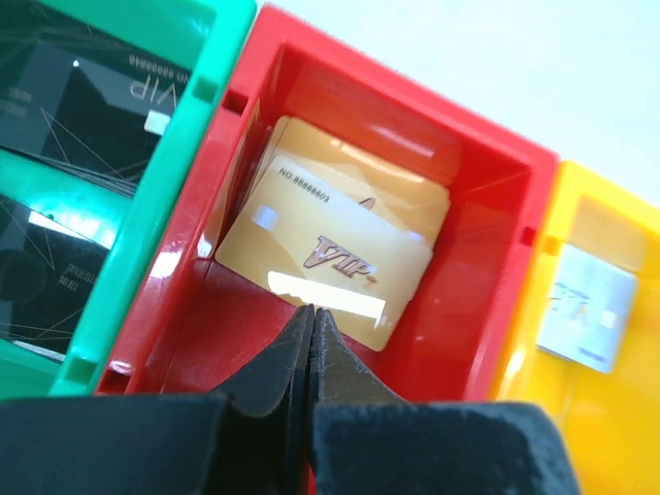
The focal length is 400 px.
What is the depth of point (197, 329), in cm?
19.0
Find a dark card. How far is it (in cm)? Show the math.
Position in the image: (88, 100)
Edges: (39, 158), (98, 31)
Size in pixels = sqrt((98 - 39)^2 + (158 - 31)^2) = 140 px
Actual size ≈ 5.6 cm
Depth = focal length * actual size / size in pixels = 400 * 5.6 / 140 = 16.0 cm
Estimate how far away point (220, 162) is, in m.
0.12
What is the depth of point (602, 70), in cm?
25.5
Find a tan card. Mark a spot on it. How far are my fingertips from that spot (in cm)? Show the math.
Where the fingertips would meet: at (314, 317), depth ≈ 14.8 cm
Tan card: at (301, 239), depth ≈ 17.7 cm
Ahead = object depth - fingertip depth = 17.7 - 14.8 = 2.9 cm
Right of the fingertips ≈ -0.7 cm
Down from the fingertips ≈ -2.9 cm
Total distance = sqrt(ahead^2 + right^2 + down^2) = sqrt(2.9^2 + (-0.7)^2 + (-2.9)^2) = 4.2 cm
